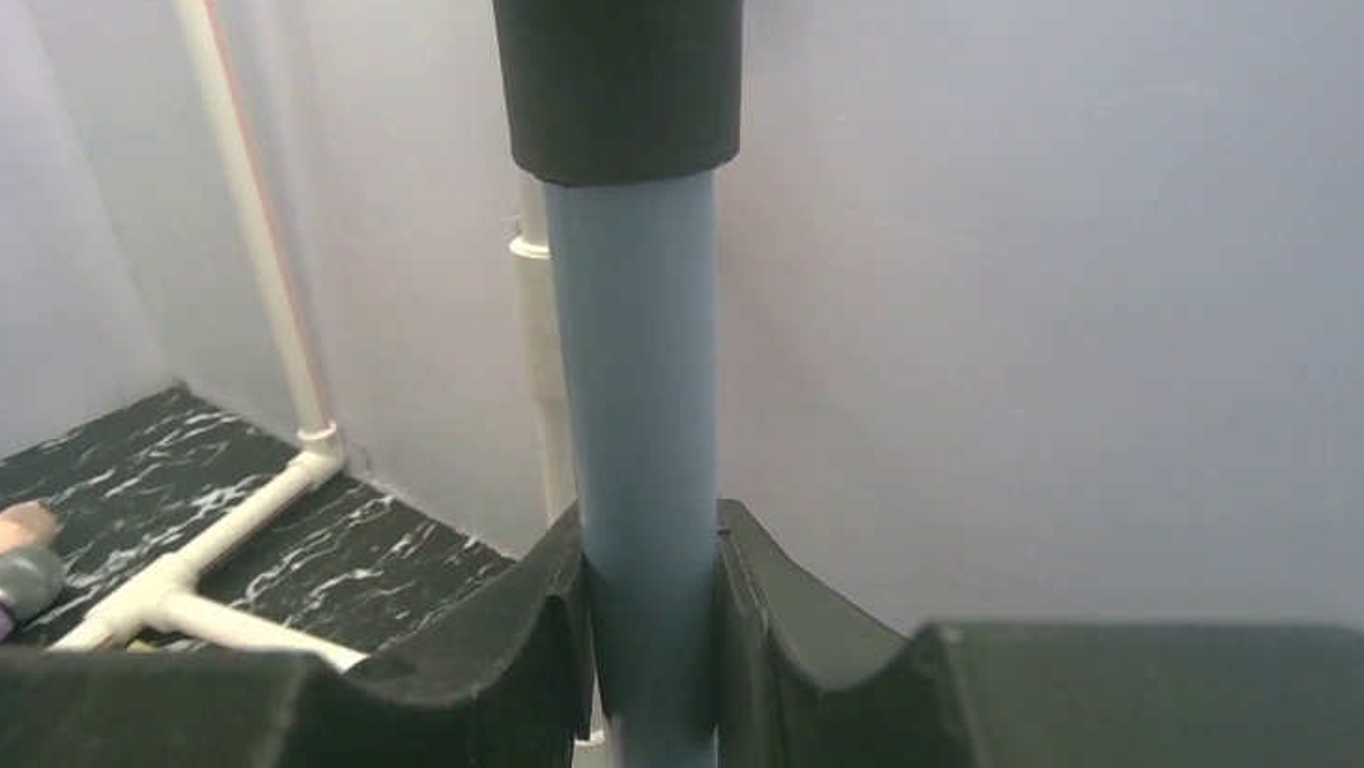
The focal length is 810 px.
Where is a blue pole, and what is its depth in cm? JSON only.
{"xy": [628, 230], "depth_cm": 8.8}
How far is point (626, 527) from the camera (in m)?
0.105
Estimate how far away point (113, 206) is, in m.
0.834
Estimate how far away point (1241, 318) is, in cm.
30.0
